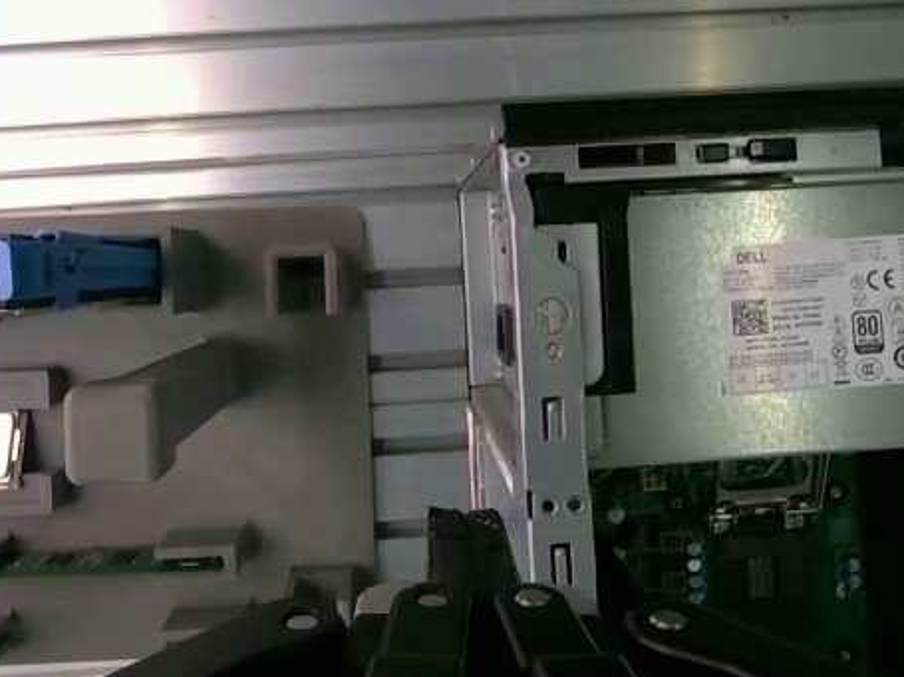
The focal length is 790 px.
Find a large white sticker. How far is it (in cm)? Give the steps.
Position in the image: (879, 310)
Edges: (848, 238), (858, 383)
Span in pixels = √((858 − 848)² + (383 − 238)²) = 145 px
True span ≈ 4.1 cm
Distance from the camera = focal length × true span / span in pixels = 790 × 4.1 / 145 = 22.3 cm
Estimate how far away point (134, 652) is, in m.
0.36
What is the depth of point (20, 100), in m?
0.38
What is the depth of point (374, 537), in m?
0.37
